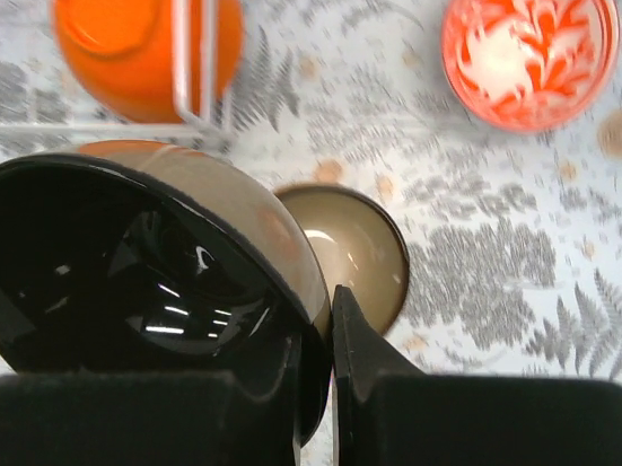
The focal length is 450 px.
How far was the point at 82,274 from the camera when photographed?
160 mm

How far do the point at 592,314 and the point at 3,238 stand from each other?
397 mm

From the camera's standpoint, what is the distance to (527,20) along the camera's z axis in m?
0.313

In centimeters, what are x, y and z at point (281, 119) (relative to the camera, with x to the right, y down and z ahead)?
(-2.2, -8.8, 34.3)

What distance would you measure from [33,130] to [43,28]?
76 mm

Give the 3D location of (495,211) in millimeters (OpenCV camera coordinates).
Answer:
(146, -17, 347)

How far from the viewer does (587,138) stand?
13.37 inches

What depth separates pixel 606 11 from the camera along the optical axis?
27.7 centimetres

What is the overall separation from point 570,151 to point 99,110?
368 millimetres

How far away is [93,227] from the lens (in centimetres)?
15.7

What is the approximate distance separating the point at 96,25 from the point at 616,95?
36.5 centimetres

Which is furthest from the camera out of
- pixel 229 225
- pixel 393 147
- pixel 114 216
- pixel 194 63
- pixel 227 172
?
pixel 393 147

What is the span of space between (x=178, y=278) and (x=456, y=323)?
258 millimetres

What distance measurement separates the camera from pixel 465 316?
357 millimetres

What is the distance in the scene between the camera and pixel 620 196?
1.128 feet

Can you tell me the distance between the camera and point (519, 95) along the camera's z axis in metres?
0.320

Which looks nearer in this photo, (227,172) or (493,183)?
(227,172)

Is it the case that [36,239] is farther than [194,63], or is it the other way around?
[194,63]

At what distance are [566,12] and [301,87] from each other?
0.191 metres

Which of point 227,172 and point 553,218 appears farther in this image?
point 553,218

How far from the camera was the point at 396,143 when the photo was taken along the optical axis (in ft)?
1.126

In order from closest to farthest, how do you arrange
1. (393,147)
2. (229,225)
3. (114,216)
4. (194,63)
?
(229,225)
(114,216)
(194,63)
(393,147)

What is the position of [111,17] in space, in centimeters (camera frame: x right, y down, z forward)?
(-10.6, -11.4, 23.8)
